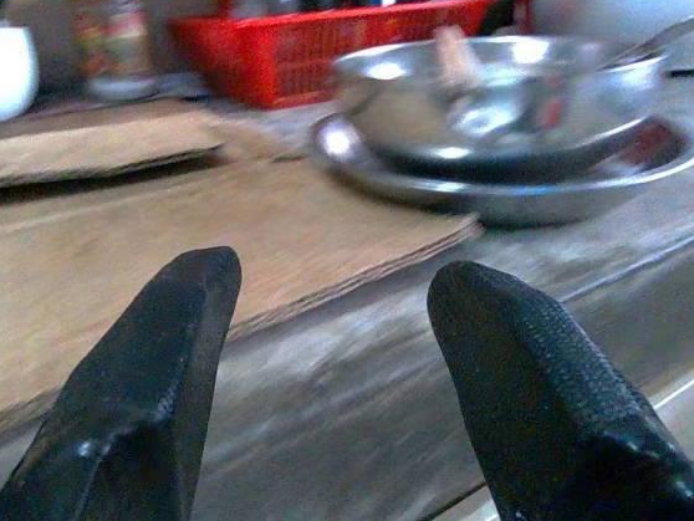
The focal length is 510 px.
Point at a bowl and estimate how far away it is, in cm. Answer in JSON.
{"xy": [547, 116], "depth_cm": 18.2}
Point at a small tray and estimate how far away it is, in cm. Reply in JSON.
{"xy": [663, 151], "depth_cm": 23.0}
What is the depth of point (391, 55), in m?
0.279
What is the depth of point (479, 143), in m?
0.189
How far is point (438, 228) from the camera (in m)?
0.191
